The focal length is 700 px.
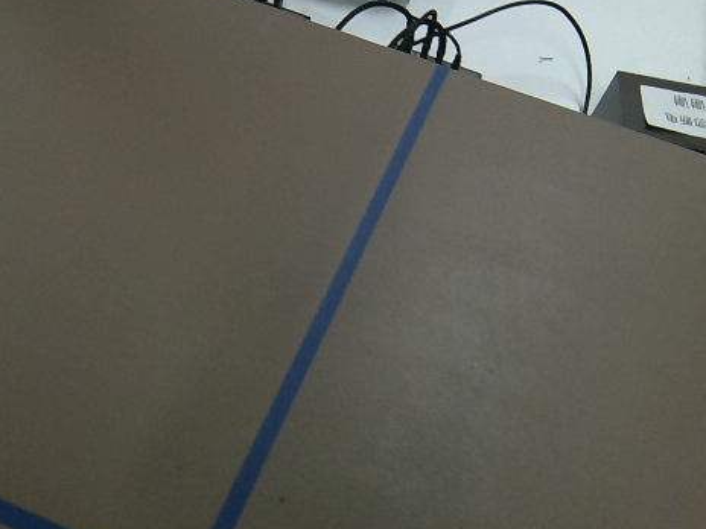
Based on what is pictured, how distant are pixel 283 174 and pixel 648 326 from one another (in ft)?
0.809

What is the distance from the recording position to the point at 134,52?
0.503m

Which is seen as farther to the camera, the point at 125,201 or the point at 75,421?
the point at 125,201

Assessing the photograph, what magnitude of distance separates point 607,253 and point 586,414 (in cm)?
11.6

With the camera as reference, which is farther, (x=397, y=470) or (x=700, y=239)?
(x=700, y=239)

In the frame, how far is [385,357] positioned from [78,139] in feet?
0.805

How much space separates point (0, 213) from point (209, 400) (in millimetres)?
176

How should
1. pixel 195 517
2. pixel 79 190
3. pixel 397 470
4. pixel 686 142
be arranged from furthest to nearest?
pixel 686 142 → pixel 79 190 → pixel 397 470 → pixel 195 517

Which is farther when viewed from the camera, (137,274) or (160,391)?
(137,274)

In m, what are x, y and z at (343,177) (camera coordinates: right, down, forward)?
(-0.007, -0.058, 0.465)

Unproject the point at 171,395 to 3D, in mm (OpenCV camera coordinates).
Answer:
(-96, 70, 370)

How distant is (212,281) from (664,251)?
11.48 inches

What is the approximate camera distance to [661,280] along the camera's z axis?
0.453 meters

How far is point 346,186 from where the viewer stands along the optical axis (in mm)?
461

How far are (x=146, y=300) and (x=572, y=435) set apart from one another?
24.9 cm

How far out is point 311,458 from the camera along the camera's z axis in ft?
1.187

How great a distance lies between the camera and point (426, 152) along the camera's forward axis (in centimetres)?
48.6

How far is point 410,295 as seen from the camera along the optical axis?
423 millimetres

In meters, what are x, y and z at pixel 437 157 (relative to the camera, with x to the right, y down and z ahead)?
(0.058, -0.074, 0.485)

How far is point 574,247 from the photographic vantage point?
458 millimetres

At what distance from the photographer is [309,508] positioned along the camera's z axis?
34.9 centimetres

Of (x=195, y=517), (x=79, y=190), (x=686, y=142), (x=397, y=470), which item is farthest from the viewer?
(x=686, y=142)

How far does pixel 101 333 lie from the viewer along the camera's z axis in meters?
0.384
